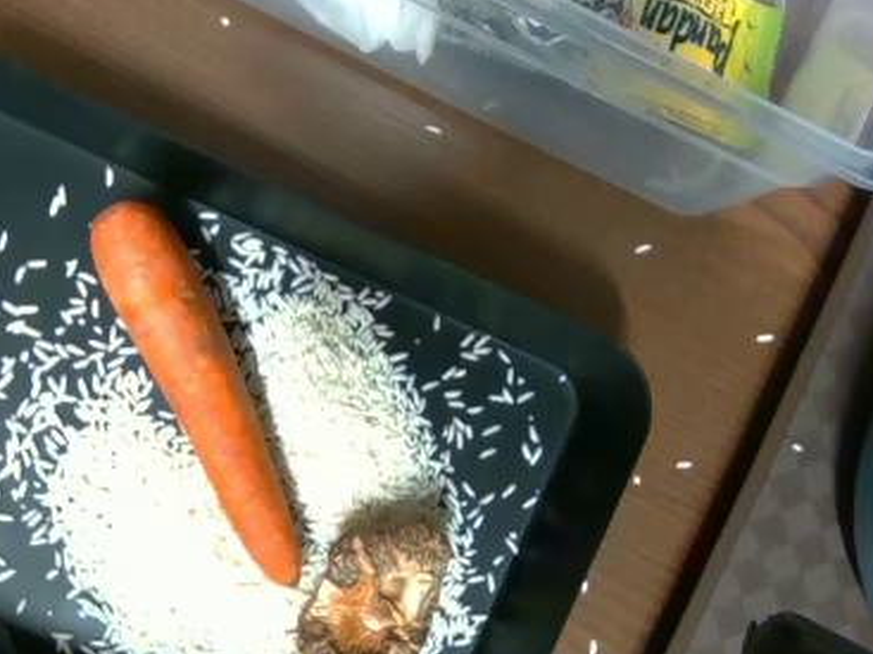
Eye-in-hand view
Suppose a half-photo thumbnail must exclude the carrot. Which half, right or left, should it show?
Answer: right
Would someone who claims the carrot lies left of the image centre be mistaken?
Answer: no
